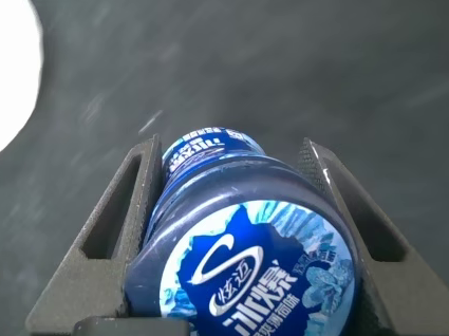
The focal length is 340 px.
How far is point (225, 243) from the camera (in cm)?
6.8
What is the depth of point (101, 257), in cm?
8.2
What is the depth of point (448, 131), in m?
0.168
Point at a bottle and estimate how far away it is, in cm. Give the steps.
Location: (242, 268)
Edge pixels: (150, 219), (356, 284)
Apparent size = sqrt((356 - 150)^2 + (284 - 219)^2) = 216 px
Physical size: about 4.7 cm
Distance = focal length * physical size / apparent size = 340 * 4.7 / 216 = 7.4 cm
